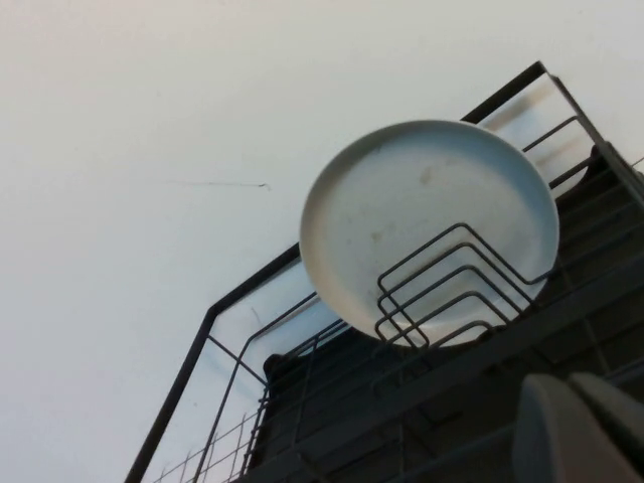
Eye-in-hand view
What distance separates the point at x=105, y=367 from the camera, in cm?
Roughly 67.6 cm.
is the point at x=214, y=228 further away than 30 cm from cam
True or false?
True.
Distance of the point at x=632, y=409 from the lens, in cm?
Roughly 9.7 cm.
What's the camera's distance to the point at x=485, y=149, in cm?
Roughly 37.3 cm.
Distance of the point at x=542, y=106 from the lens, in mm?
Roughly 471 mm.
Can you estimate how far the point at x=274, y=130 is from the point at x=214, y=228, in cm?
Roughly 11.5 cm.
